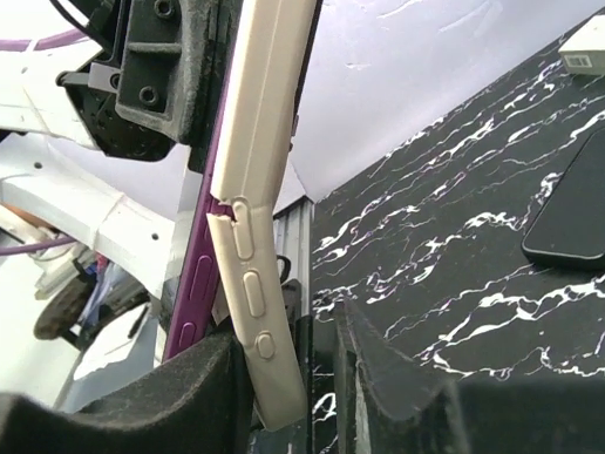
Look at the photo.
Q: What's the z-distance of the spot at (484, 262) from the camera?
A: About 0.440m from the camera.
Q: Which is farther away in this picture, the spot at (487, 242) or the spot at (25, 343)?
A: It's the spot at (25, 343).
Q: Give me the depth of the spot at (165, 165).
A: Maybe 0.757m.
